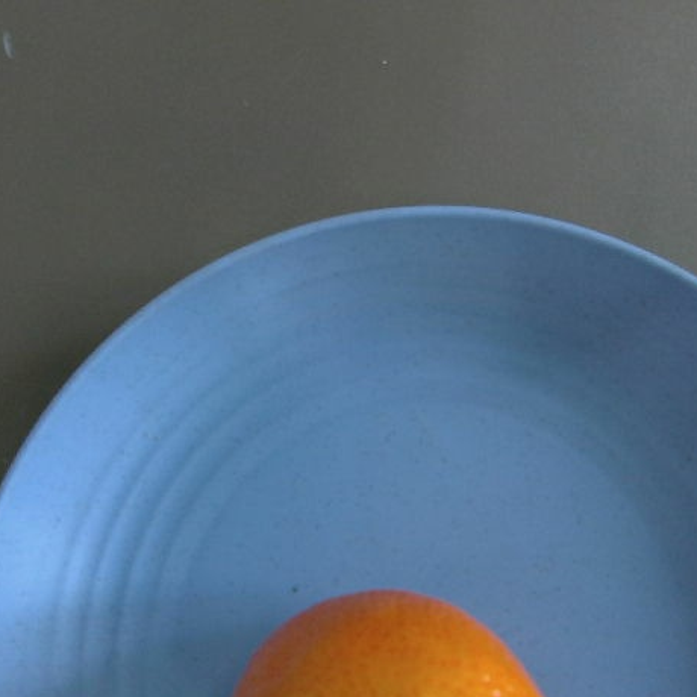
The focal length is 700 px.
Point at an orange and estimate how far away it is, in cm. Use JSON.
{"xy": [371, 658], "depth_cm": 13.3}
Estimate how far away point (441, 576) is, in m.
0.186
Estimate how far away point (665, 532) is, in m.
0.182
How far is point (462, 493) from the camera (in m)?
0.189
